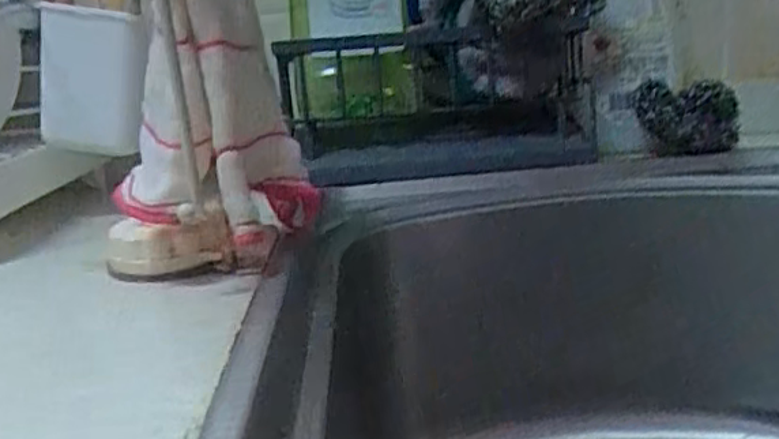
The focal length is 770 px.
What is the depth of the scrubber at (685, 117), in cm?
56.3
